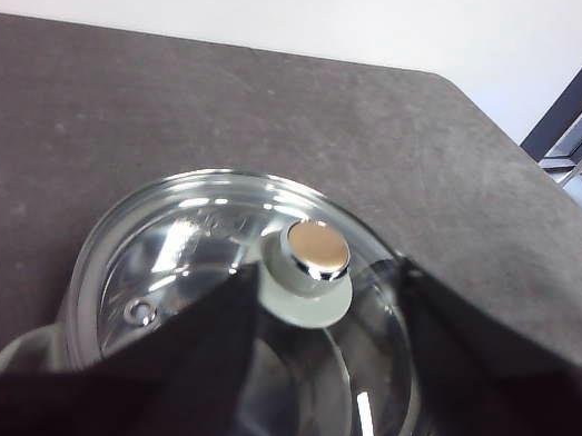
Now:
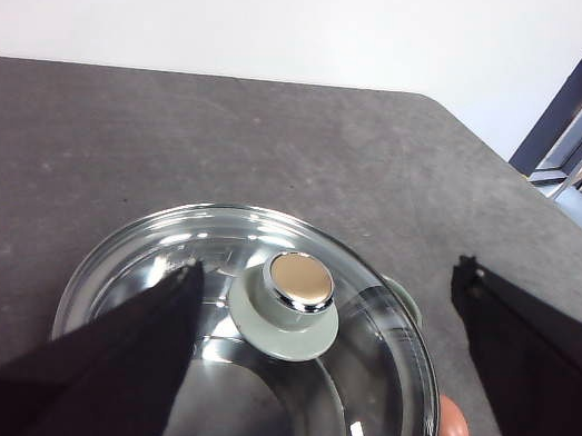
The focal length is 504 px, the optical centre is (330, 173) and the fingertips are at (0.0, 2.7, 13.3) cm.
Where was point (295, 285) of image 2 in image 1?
[312, 252]
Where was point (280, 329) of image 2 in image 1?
[295, 296]
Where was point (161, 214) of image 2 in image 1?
[180, 177]
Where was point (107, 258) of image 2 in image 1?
[125, 218]
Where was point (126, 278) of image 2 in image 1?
[143, 238]
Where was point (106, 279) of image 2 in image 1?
[123, 239]
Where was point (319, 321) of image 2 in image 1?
[334, 290]
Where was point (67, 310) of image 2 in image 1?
[84, 267]
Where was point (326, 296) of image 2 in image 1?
[342, 265]
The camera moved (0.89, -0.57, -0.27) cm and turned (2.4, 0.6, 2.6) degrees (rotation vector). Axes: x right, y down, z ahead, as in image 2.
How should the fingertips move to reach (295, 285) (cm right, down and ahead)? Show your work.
In image 1: (312, 252)
Lens distortion: small
Without the rotation = (312, 252) rotated by (-2.4, -0.6, -2.6) degrees = (311, 275)
Parallax in x = 311 - 295 = 16 px
Pixels from centre = 311 - 330 = -19 px
Depth = (focal length × move right - pixels from centre × move ahead) / parallax = (504 × 0.89 - (-19) × (-0.27)) / 16 = (448.56 - 5.13) / 16 = 443.43 / 16 = 27.7 cm
Right of the camera = (x - centre x) × depth / focal length = (295 - 330) × 27.7 / 504 = -1.9 cm
Down from the camera = (y - centre y) × depth / focal length = (285 - 173) × 27.7 / 504 = 6.2 cm
From the fingertips = (right, down, depth) - fingertips = (-1.9, 6.2, 27.7) - (0.0, 2.7, 13.3) = (-1.9, 3.5, 14.4) cm
Between the fingers? no
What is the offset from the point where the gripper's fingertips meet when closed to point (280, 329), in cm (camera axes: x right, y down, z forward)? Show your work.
In image 1: (295, 296)
Lens distortion: small
Without the rotation = (295, 296) rotated by (-2.4, -0.6, -2.6) degrees = (295, 320)
Parallax in x = 295 - 280 = 15 px
Pixels from centre = 295 - 330 = -35 px
Depth = (focal length × move right - pixels from centre × move ahead) / parallax = (504 × 0.89 - (-35) × (-0.27)) / 15 = (448.56 - 9.45) / 15 = 439.11 / 15 = 29.3 cm
Right of the camera = (x - centre x) × depth / focal length = (280 - 330) × 29.3 / 504 = -2.9 cm
Down from the camera = (y - centre y) × depth / focal length = (329 - 173) × 29.3 / 504 = 9.1 cm
From the fingertips = (right, down, depth) - fingertips = (-2.9, 9.1, 29.3) - (0.0, 2.7, 13.3) = (-2.9, 6.4, 16.0) cm
Between the fingers? no
